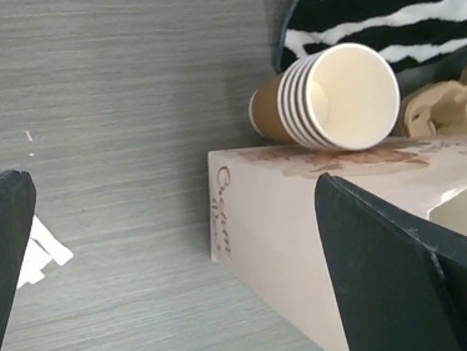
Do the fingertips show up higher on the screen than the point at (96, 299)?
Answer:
Yes.
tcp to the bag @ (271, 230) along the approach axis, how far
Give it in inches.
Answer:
4 inches.
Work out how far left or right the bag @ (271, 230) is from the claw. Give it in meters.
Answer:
Right 0.07 meters.
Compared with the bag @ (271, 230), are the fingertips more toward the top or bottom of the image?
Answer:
Top.
